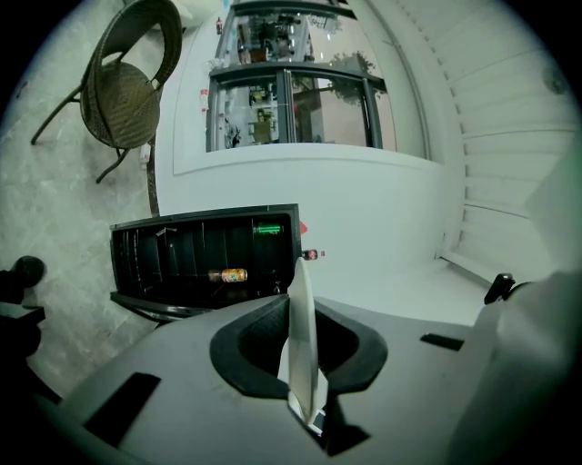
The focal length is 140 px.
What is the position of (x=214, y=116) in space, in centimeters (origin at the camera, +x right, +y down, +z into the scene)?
(-69.6, -99.3, 88.8)

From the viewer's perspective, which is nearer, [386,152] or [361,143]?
[386,152]

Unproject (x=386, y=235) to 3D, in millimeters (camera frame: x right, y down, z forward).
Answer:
(703, 39, 941)

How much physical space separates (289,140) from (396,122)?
108.1 centimetres

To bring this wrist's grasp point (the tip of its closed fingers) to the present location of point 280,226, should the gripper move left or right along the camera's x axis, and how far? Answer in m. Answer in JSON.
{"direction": "left", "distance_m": 0.069}

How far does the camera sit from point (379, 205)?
2.915 ft

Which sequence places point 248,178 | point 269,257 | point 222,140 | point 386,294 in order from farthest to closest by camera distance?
1. point 222,140
2. point 386,294
3. point 248,178
4. point 269,257

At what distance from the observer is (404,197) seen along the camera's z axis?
2.967 feet

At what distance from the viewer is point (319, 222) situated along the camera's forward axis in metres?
0.86

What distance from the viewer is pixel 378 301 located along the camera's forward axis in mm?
846

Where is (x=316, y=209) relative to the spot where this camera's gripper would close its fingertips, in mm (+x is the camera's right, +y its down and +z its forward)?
(132, -186, 729)

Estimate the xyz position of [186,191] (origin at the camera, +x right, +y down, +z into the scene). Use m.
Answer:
(-0.684, -0.252, 0.728)

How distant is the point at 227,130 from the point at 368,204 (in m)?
1.38

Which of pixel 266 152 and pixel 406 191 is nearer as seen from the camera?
pixel 266 152

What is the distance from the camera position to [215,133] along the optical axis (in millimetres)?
958

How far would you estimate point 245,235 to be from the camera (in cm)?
69.1

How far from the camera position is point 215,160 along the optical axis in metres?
0.71

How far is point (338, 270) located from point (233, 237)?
28.66 inches

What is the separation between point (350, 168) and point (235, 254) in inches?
34.47

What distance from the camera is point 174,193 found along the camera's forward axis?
720mm

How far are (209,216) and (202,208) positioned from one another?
0.42 metres

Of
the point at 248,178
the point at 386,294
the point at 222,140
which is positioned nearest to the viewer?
the point at 248,178

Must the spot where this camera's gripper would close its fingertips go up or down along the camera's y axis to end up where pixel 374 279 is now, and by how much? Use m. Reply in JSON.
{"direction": "down", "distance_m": 0.344}

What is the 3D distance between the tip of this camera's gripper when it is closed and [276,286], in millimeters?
450

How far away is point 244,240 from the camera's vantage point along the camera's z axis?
0.69 meters

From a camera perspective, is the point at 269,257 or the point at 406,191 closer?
the point at 269,257

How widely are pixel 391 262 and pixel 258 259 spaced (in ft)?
3.45
